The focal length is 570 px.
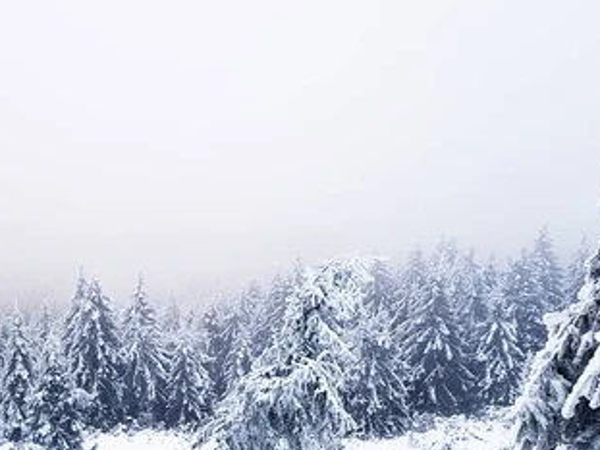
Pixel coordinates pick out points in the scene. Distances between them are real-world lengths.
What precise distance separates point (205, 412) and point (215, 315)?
1446 cm

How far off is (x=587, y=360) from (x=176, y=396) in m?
42.3

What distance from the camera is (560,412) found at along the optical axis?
5447 mm

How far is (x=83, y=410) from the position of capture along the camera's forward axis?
3937 centimetres

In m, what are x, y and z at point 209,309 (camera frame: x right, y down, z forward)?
(-9.57, 8.80, 58.66)

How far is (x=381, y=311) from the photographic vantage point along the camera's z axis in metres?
49.9

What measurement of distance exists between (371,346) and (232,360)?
1369cm

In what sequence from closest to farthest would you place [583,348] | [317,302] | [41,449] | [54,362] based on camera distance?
[583,348] < [317,302] < [41,449] < [54,362]

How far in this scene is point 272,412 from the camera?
961 cm

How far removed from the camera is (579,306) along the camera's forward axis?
5511 mm

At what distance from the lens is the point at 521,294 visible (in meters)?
55.5

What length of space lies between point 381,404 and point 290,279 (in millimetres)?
15020

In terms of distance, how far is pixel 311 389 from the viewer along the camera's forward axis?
30.6 feet

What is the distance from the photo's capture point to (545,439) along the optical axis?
5577mm

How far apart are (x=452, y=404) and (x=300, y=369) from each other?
42.0 metres

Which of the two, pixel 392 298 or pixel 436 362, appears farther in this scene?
pixel 392 298

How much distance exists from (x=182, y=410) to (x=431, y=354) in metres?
20.3

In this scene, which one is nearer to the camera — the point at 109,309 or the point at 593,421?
the point at 593,421

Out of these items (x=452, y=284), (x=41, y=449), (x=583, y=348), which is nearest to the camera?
(x=583, y=348)

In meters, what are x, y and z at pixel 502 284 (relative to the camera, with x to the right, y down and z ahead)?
(18.51, 5.58, 55.92)

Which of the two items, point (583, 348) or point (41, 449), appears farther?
point (41, 449)

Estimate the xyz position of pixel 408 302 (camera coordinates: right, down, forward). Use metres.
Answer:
(9.79, 7.20, 54.92)

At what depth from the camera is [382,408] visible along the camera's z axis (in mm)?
42343
